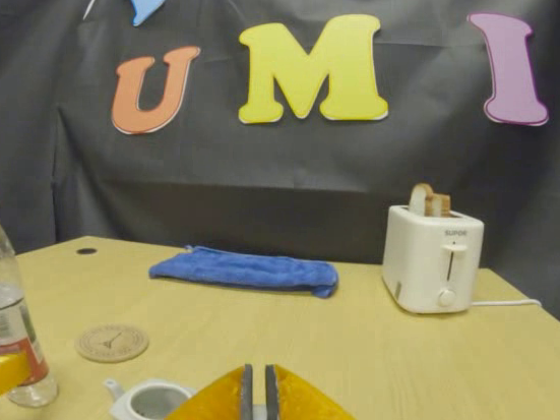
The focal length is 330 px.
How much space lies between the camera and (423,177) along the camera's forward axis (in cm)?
60.9

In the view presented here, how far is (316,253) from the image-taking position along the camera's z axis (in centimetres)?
72.2

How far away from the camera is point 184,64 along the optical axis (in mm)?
810

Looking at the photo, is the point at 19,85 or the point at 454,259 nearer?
the point at 454,259

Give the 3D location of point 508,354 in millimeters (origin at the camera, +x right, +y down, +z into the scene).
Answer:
(288, 196, 286)

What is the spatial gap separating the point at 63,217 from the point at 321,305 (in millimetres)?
1008

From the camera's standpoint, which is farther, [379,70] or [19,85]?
[19,85]

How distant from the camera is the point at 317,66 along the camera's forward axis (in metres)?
0.67

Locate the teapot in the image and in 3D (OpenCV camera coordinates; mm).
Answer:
[148, 406], at (-91, 155, 173)

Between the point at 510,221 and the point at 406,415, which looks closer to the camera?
the point at 406,415

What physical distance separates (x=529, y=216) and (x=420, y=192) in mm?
283

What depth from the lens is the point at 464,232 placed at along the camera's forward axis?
1.310ft

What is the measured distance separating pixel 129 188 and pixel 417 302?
806mm

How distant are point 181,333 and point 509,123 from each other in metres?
0.71

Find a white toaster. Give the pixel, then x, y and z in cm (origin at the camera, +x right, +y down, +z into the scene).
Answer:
(433, 260), at (21.8, 7.9, 41.4)

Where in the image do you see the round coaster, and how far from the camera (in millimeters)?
(113, 343), 320 millimeters

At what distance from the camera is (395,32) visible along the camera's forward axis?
23.29 inches

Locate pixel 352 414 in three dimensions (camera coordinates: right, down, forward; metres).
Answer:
(0.067, 0.202, 0.224)

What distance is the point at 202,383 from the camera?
0.27m

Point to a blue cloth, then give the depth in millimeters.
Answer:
[244,268], 587 millimeters

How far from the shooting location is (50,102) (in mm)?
959
